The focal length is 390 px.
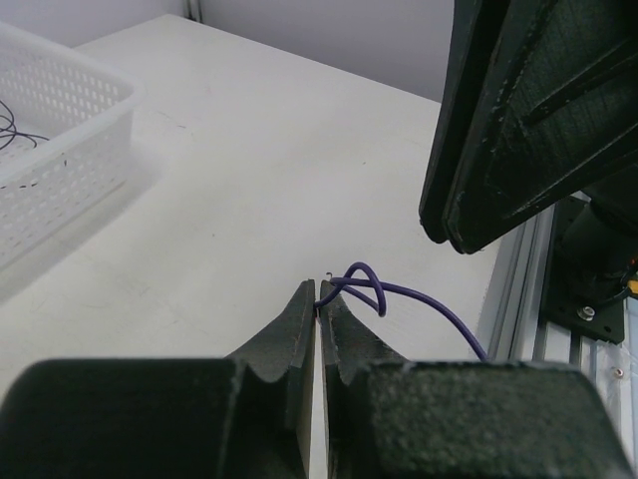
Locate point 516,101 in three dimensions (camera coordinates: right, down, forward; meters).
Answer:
(0.047, -0.034, 0.093)

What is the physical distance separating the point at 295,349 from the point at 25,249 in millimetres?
362

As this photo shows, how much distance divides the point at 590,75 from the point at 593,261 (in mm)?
351

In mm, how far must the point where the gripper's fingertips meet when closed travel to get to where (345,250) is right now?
240

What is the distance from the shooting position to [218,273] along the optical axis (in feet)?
1.157

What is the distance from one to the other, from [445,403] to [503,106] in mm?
86

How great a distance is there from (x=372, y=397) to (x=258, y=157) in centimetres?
46.7

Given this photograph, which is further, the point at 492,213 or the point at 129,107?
the point at 129,107

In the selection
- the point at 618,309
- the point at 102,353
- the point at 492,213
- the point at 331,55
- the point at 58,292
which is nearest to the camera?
the point at 492,213

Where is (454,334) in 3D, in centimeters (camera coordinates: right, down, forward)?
(11.5, 7.7, 33.8)

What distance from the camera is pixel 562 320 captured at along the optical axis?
0.351 meters

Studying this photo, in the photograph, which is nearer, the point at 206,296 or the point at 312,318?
the point at 312,318

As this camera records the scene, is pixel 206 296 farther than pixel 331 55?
No

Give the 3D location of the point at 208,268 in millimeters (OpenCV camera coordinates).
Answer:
(-103, 21, 355)

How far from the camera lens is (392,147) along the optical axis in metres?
0.517

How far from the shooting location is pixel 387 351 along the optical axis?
0.082 m

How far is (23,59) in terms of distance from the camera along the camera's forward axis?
16.55 inches

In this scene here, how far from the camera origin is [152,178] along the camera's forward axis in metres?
0.430

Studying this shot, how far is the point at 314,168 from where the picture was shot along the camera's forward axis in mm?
471

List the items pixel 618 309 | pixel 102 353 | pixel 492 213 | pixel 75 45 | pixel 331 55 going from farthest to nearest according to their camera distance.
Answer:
pixel 331 55, pixel 75 45, pixel 618 309, pixel 102 353, pixel 492 213

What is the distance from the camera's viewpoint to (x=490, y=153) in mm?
99

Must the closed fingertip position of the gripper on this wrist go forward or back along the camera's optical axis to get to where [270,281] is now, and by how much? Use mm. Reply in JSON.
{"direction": "forward", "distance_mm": 203}

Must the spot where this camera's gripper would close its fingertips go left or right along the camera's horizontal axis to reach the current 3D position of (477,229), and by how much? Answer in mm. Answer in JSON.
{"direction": "right", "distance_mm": 44}

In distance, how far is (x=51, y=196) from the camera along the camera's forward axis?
0.320 m

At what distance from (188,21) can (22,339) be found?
2.180 ft

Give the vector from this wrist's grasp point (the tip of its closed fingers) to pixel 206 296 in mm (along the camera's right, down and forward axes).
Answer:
(-97, 27, 185)

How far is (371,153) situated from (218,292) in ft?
0.905
